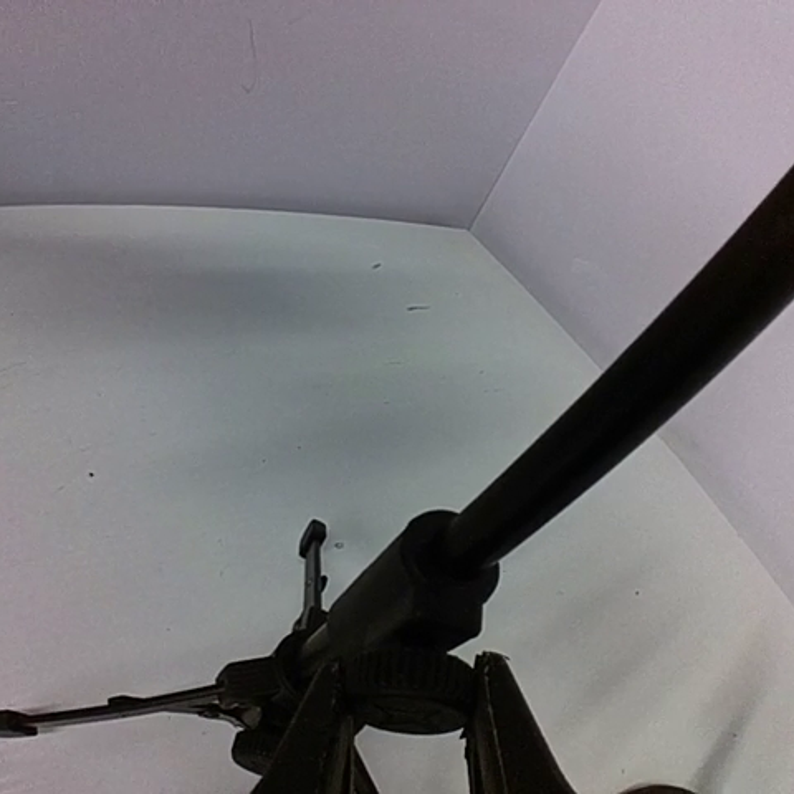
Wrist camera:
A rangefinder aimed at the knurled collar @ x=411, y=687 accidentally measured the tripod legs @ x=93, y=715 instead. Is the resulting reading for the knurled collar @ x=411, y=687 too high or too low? too high
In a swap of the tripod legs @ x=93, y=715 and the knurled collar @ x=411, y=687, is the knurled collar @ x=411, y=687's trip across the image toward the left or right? left
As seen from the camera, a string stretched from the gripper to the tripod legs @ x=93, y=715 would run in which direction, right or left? left
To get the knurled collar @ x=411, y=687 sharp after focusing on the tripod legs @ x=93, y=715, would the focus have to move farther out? no
